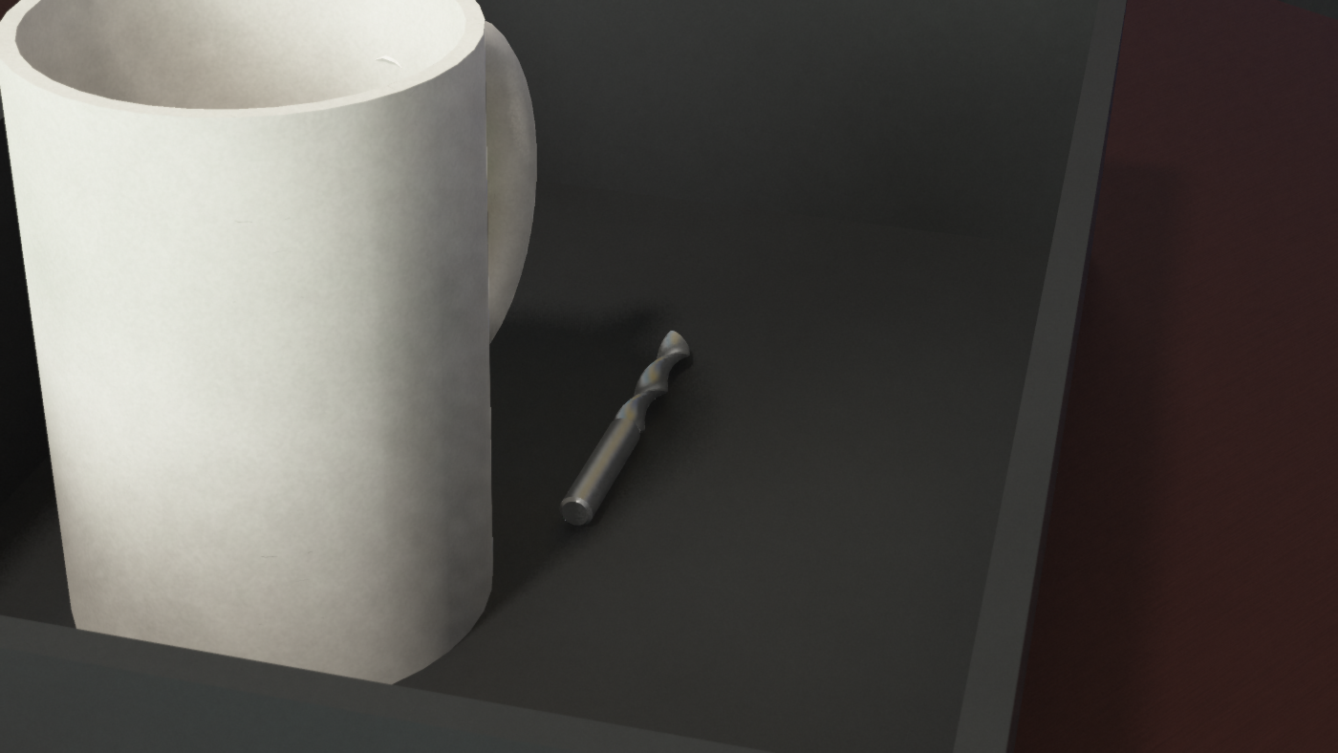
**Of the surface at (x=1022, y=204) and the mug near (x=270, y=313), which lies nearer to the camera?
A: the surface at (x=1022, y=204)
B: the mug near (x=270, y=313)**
B: the mug near (x=270, y=313)

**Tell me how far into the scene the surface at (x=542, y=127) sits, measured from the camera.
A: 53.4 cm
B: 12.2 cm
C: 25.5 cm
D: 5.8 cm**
A: 53.4 cm

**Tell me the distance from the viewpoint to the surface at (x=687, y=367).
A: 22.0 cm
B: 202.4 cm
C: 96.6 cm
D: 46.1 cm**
D: 46.1 cm

